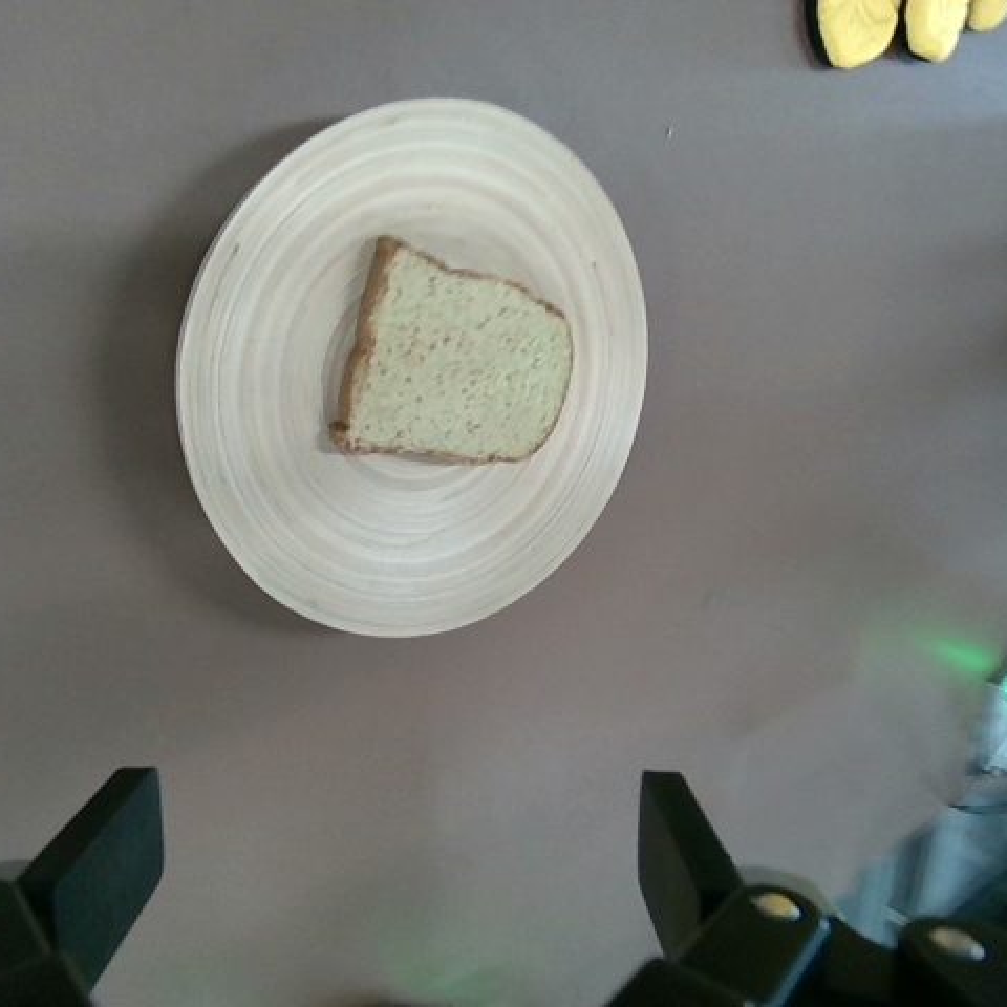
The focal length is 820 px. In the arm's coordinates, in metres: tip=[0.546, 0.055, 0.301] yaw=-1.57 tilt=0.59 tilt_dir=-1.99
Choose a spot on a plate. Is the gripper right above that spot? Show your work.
Plate: at (277, 399)
Going straight down, the gripper lands at: (114, 479)
Error right in the picture ≈ 0.085 m
Error up in the picture ≈ 0.035 m
Picture right, in the arm's axes = (cos(yaw), sin(yaw)) = (cos(-1.57), sin(-1.57)) = (0.001, -1.000)
Picture up, in the arm's axes = (-sin(yaw), cos(yaw)) = (1.000, 0.001)
Move = error right × picture right + error up × picture up = 0.085 × (0.001, -1.000) + 0.035 × (1.000, 0.001) = (0.035, -0.085) m
New position = tip + move = (0.546, 0.055) + (0.035, -0.085) = (0.581, -0.030) m
Length of the move = √(0.035² + (-0.085)²) = 0.092 m
Lined up (within 0.02 m)? 0.092 ≥ 0.02, so no
